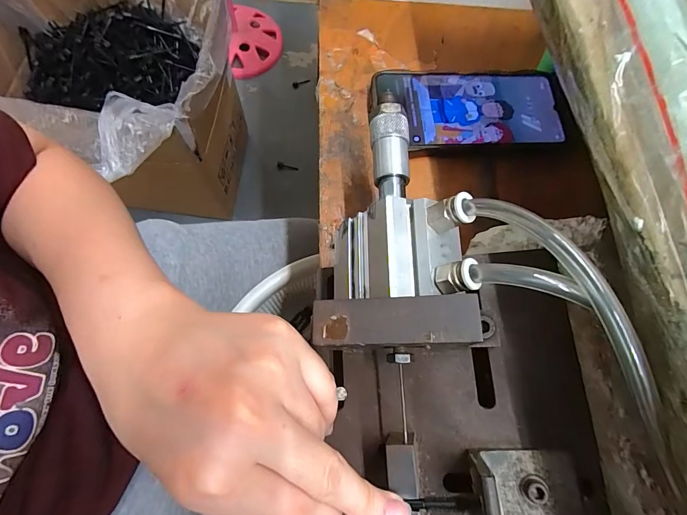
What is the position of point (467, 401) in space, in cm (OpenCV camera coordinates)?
(6.9, 8.0, 19.4)

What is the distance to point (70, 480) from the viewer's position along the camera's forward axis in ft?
0.799

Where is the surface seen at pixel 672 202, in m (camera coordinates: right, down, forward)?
(0.121, -0.020, 0.129)

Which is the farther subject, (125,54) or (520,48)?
(125,54)

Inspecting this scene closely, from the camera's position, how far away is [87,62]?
696 millimetres

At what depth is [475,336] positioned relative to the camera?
0.450 ft

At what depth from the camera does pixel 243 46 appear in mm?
1132

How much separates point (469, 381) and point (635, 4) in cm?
19.4

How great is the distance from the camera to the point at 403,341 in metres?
0.144

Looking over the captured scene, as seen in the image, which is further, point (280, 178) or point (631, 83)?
point (280, 178)

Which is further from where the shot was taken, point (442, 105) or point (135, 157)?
point (135, 157)

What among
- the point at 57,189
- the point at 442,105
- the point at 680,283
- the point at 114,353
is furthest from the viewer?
the point at 442,105

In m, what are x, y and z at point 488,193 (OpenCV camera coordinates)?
(0.122, -0.054, 0.293)

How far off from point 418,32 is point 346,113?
0.114 m

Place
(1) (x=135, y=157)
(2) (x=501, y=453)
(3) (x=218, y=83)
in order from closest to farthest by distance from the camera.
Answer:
(2) (x=501, y=453)
(1) (x=135, y=157)
(3) (x=218, y=83)

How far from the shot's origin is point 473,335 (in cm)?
13.7

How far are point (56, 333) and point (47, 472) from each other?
9.4 centimetres

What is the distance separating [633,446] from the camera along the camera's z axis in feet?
0.604

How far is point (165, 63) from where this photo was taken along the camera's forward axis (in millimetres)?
719

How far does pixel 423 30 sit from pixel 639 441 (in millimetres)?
350

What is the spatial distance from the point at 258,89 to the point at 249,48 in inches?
5.13

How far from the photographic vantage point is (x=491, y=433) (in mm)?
187

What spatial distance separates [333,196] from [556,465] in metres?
0.215
